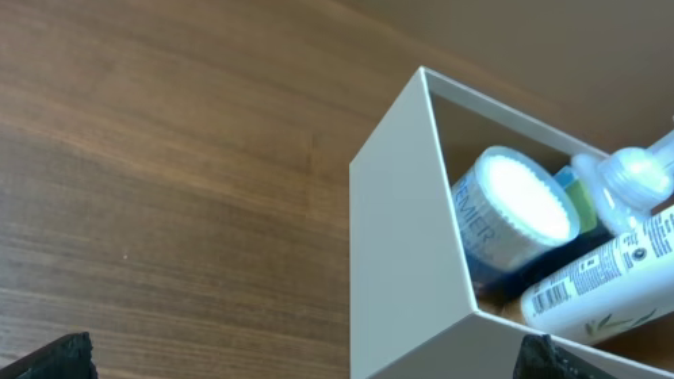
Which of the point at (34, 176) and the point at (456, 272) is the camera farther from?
point at (34, 176)
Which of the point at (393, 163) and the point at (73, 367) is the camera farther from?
point at (393, 163)
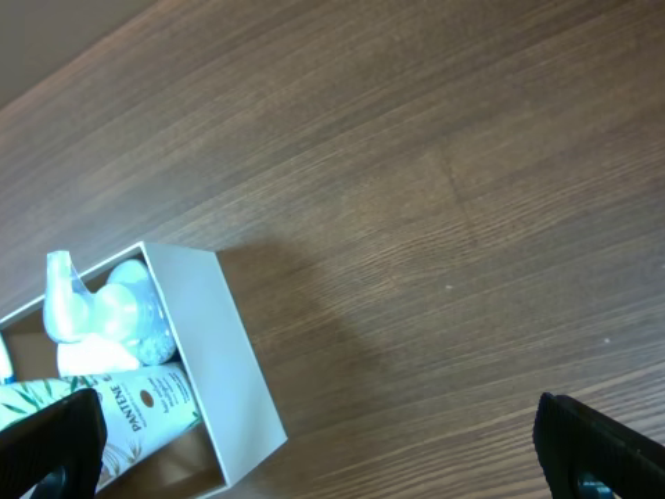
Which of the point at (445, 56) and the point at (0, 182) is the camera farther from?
point at (0, 182)
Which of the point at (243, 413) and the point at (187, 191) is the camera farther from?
point at (187, 191)
